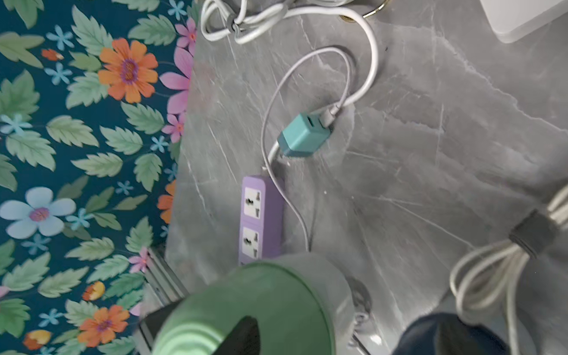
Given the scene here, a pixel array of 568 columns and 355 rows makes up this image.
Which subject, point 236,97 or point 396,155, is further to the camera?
point 236,97

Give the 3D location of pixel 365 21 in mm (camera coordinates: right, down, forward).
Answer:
(78, -138, 259)

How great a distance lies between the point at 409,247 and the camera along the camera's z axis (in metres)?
0.26

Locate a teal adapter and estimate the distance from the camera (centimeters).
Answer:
[304,136], 30.6 centimeters

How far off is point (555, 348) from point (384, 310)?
5.42 inches

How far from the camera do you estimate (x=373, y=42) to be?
25.6 cm

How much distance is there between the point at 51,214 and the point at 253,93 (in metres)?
0.45

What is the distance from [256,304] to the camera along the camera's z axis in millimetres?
162

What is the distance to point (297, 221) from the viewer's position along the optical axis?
37.1 cm

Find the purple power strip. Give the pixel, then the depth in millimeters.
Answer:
(261,219), 377 millimeters

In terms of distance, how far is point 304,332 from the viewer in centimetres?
16.1

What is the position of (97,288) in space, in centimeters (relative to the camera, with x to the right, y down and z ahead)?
(-38.3, 21.8, 71.3)

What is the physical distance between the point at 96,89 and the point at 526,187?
2.139 feet

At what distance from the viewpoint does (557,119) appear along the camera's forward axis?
0.558 feet

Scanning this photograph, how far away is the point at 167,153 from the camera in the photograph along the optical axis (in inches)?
27.18

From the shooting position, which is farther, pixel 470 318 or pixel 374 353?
pixel 374 353

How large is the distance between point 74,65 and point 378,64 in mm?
515

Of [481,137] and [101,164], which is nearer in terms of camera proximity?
[481,137]

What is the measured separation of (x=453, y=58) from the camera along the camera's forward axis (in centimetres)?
22.1

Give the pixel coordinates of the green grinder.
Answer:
(284, 318)
